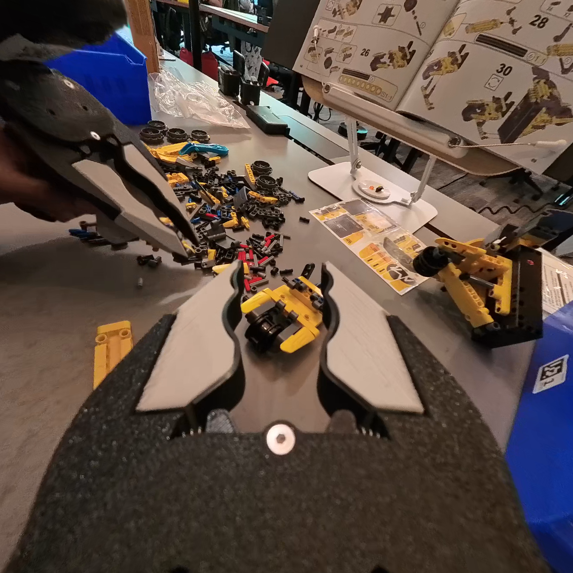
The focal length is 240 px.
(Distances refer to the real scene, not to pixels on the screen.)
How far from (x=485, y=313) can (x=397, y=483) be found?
271mm

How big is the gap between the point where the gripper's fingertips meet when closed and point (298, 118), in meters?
0.71

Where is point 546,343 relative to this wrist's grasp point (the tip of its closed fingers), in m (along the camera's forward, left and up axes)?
(0.115, -0.289, -0.078)

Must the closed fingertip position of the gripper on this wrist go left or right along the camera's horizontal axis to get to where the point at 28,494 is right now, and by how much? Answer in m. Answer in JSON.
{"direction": "left", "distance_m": 0.148}

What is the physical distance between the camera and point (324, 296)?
0.12 metres

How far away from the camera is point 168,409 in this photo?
0.06m

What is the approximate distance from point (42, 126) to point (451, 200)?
2.085 ft

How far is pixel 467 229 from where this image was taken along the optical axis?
1.463 ft

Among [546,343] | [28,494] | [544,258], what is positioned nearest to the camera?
[28,494]

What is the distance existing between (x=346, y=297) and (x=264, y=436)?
64 mm

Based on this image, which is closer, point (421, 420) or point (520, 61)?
point (421, 420)

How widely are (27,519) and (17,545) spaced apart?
0.034 ft

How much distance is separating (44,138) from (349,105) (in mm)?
338

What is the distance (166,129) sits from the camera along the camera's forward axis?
0.46 meters

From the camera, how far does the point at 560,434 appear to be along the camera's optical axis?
0.540 ft

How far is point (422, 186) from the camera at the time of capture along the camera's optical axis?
39.8 centimetres

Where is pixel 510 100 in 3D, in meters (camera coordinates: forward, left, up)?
(0.244, -0.227, 0.189)

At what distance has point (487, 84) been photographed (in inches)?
9.74

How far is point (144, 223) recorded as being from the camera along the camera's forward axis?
20.1cm

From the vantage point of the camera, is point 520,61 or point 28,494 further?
point 520,61

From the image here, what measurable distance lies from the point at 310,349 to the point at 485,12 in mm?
373

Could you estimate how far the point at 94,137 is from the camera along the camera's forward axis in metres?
0.19

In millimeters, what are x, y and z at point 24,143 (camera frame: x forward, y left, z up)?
(152, 166, 90)

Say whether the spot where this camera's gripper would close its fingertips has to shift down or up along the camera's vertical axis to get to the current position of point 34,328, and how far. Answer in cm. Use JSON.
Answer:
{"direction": "down", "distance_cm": 4.9}

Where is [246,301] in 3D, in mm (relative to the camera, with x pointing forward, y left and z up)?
(223, 37, -14)

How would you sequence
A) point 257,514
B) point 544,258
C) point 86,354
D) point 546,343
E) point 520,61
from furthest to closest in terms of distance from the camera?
1. point 544,258
2. point 546,343
3. point 520,61
4. point 86,354
5. point 257,514

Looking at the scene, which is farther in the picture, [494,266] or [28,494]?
[494,266]
